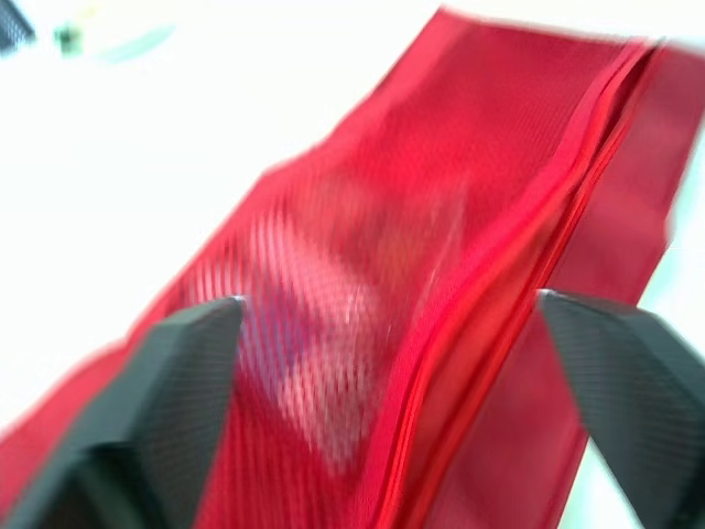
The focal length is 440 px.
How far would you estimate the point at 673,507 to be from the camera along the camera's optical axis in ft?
0.206

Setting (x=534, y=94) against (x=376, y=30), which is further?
(x=376, y=30)

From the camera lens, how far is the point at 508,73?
254 mm

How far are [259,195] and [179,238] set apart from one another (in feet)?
0.151

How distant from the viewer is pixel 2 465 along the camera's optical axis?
0.139 metres

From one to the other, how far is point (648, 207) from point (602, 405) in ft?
0.451

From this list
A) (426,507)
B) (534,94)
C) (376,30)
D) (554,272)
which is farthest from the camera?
(376,30)

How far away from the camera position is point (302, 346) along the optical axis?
14.9 cm

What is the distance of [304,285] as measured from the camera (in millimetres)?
164

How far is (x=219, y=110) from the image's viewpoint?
0.936 feet

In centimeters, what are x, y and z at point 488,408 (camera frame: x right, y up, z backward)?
(4.4, -4.6, -14.3)

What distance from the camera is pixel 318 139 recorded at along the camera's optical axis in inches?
9.75

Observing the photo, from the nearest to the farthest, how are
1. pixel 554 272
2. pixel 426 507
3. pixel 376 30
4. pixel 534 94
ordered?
pixel 426 507 < pixel 554 272 < pixel 534 94 < pixel 376 30

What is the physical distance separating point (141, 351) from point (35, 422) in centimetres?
12.7

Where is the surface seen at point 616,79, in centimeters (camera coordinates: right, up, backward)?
(13.3, 9.7, -21.9)

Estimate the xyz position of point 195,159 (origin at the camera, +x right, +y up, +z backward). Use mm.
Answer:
(-95, 65, -254)

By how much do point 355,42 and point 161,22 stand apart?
0.602ft

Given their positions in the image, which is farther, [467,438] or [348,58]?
[348,58]

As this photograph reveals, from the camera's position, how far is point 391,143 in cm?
22.7

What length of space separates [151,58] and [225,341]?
353 millimetres

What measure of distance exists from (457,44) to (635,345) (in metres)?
0.265

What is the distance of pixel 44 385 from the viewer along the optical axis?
172 millimetres

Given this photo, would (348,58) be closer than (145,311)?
No
